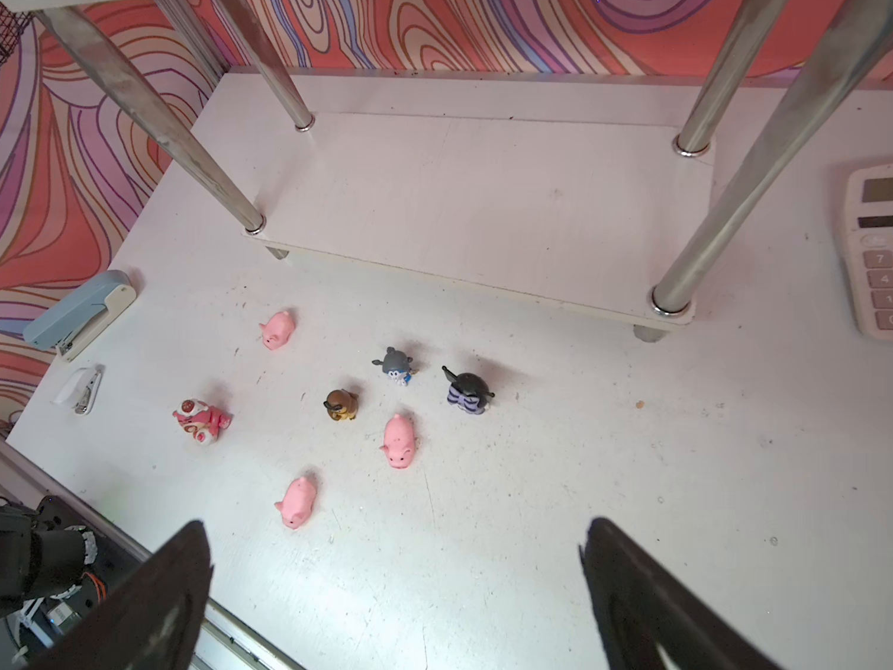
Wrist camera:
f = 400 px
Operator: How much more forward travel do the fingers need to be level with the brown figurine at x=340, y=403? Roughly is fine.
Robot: 28 centimetres
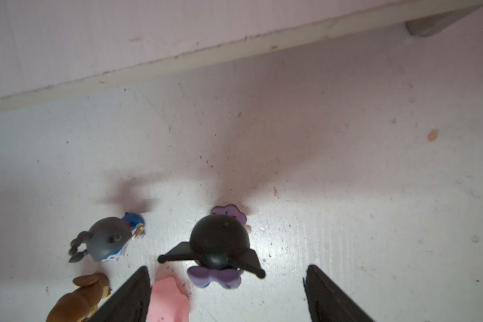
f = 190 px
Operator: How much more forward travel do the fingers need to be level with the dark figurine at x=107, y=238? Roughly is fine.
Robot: 3 centimetres
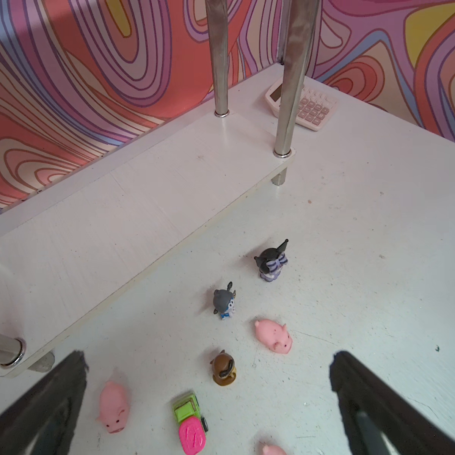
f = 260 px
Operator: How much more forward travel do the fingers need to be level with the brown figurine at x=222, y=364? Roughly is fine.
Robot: 13 centimetres
